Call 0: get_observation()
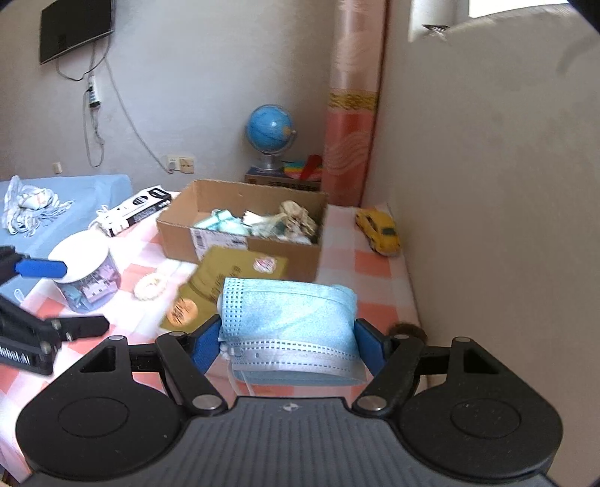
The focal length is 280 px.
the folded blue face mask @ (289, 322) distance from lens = 11.9 cm
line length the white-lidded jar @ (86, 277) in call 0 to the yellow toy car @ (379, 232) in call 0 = 42.0 cm
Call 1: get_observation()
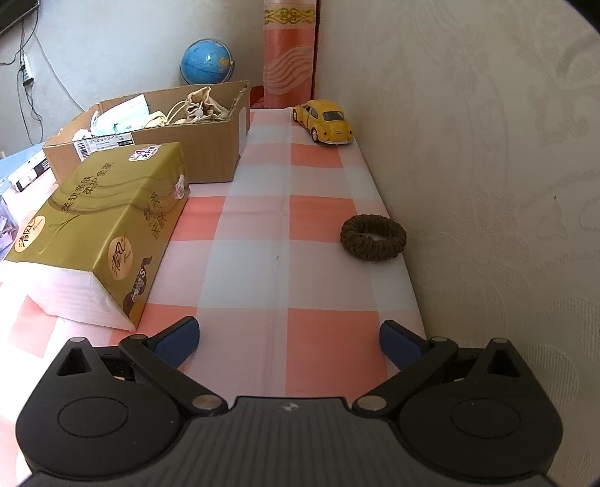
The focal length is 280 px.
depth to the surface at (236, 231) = 20.8 cm
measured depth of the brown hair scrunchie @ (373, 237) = 19.3 cm
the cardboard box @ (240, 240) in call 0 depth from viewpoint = 33.9 cm
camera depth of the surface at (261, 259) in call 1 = 18.9 cm
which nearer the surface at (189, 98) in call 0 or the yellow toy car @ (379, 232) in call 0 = the yellow toy car @ (379, 232) in call 0
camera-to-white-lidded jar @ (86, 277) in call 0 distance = 27.5 cm
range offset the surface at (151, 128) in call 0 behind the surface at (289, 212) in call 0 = 88.7 cm
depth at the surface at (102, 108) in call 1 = 29.0 cm
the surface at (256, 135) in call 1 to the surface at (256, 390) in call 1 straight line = 30.0 cm
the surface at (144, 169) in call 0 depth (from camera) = 141.9 cm
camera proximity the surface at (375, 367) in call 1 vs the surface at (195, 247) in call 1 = the surface at (375, 367) in call 1
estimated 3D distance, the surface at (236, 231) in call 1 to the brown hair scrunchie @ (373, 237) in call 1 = 10.1 cm
